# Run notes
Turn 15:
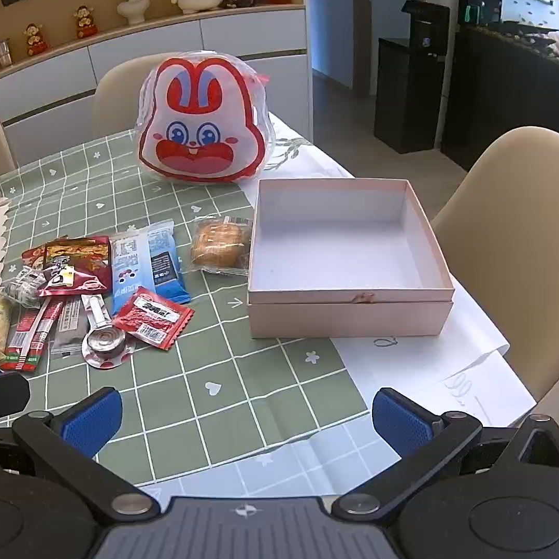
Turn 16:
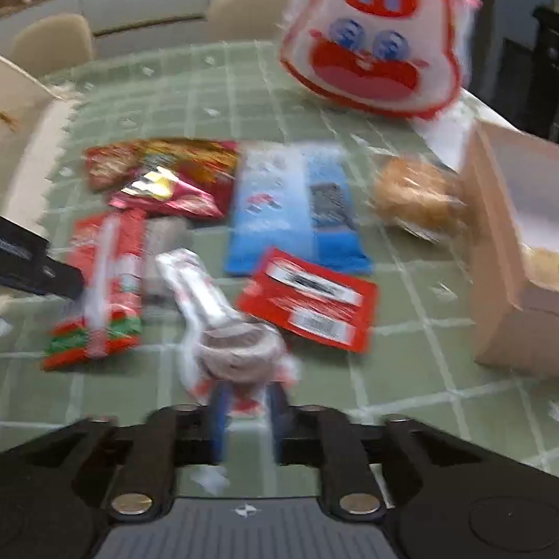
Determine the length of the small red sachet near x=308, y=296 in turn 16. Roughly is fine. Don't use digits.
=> eight centimetres
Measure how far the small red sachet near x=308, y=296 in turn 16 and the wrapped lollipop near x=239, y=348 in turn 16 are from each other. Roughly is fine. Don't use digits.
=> five centimetres
